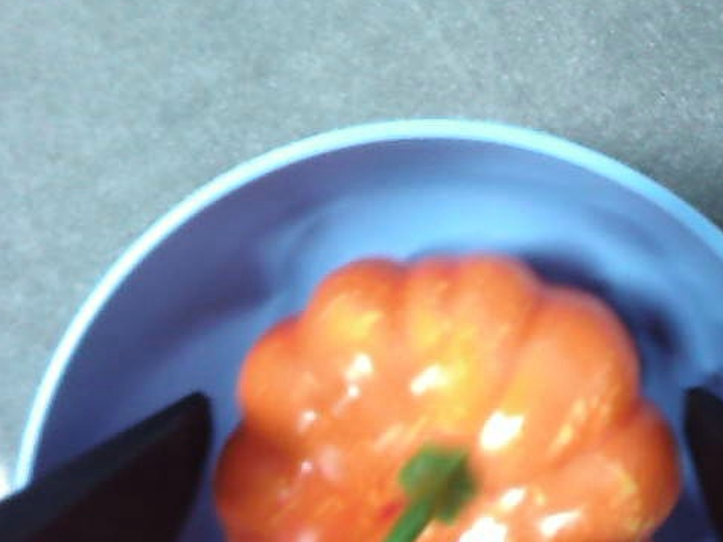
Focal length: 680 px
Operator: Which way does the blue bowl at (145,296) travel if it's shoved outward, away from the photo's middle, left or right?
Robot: left
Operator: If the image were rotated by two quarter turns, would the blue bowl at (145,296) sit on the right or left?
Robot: right
